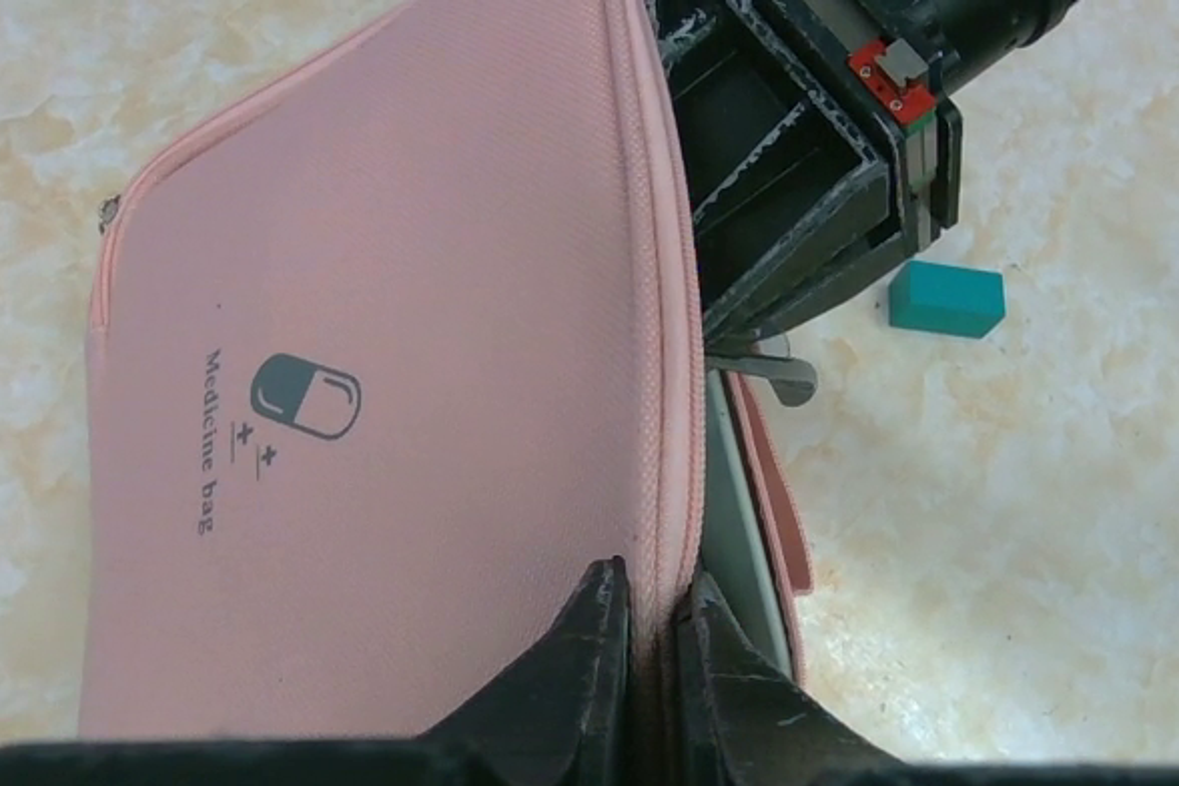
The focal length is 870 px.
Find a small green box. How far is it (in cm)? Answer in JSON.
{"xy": [947, 299], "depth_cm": 42.4}
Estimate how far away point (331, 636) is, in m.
0.195
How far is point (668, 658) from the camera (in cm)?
12.7
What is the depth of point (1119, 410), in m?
0.447
